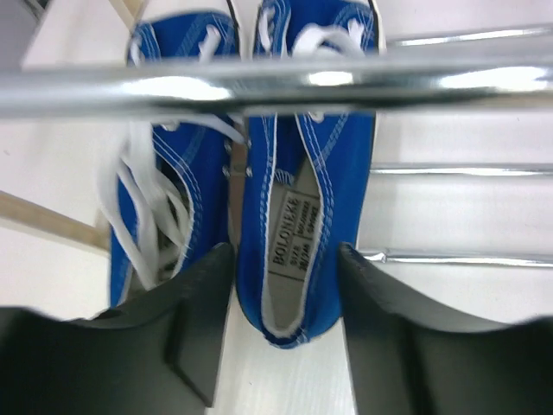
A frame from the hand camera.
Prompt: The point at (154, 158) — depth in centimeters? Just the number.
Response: 15.4

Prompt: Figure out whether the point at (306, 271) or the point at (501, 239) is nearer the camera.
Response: point at (306, 271)

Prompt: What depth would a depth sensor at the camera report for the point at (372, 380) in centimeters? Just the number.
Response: 8.5

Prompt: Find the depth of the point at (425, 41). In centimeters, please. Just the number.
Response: 27.4

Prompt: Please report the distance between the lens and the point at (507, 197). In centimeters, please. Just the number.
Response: 23.0

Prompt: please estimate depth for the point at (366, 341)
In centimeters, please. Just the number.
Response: 9.1

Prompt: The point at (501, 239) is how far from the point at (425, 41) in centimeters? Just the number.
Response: 16.8

